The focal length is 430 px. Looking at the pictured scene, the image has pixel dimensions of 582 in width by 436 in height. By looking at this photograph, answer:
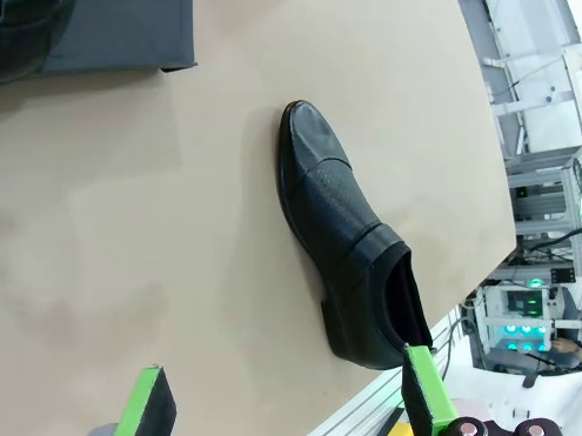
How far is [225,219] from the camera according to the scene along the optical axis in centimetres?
36.2

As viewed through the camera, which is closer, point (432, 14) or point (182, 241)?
point (182, 241)

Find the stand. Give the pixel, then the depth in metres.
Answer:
(138, 18), 0.250 metres

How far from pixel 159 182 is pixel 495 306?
275.8 centimetres

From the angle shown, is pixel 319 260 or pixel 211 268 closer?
pixel 211 268

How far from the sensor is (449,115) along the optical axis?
650 mm

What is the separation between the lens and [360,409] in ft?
2.143

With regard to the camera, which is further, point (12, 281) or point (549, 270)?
point (549, 270)

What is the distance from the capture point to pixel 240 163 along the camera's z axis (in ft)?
1.238

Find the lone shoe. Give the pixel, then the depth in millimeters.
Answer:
(356, 253), 365 millimeters

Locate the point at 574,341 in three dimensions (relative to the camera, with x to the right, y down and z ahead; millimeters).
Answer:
(1801, 744, 2212)

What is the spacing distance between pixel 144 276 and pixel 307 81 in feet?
0.872

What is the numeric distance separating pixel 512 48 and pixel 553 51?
0.387m

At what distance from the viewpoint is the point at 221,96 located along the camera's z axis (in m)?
0.370

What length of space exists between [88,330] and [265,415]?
184 mm

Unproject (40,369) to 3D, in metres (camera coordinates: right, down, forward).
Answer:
(-0.174, 0.103, 0.248)

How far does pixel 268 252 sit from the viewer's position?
0.389 meters

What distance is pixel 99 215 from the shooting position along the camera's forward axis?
291 millimetres

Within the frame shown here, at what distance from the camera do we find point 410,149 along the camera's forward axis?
0.559 metres
